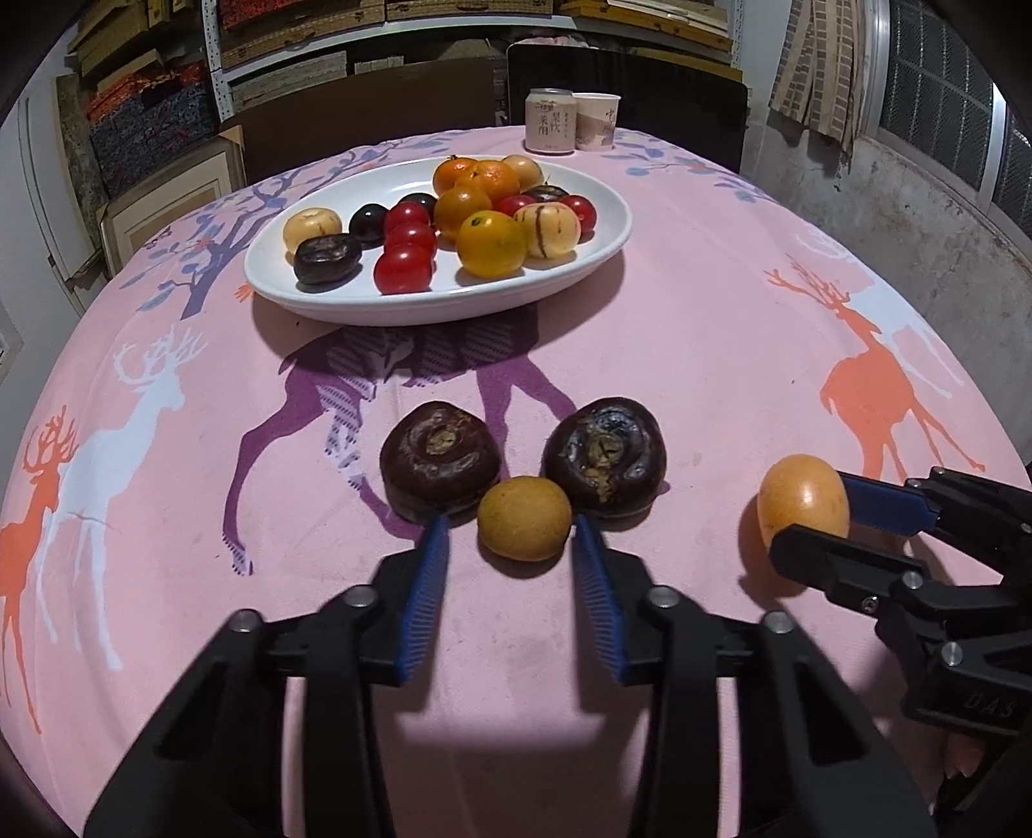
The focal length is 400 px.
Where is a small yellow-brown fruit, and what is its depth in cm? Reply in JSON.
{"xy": [524, 526], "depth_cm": 11.2}
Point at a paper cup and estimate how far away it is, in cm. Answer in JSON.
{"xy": [596, 121], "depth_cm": 40.0}
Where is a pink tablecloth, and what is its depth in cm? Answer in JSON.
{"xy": [678, 360], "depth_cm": 18.2}
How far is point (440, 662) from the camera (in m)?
0.10
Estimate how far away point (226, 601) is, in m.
0.11
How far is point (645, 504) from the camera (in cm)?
12.8
